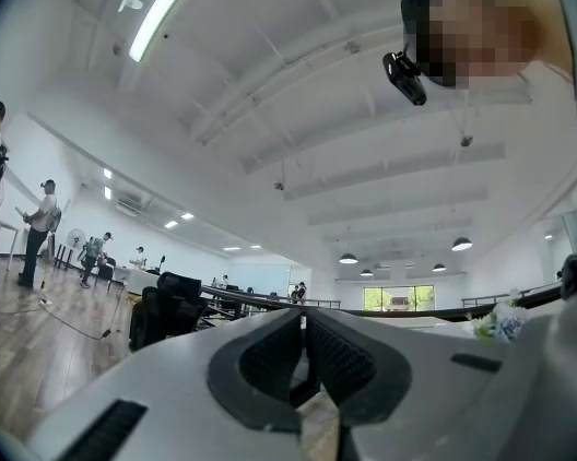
Distance of the point at (342, 213) from the lens? In m, please.
Estimated at 4.73 m.
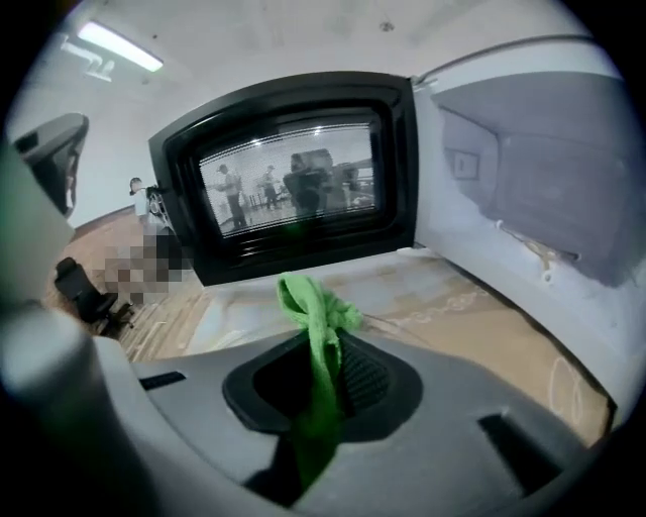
Distance of the point at (346, 138) from the lens? In m, please.
Estimated at 0.16 m.
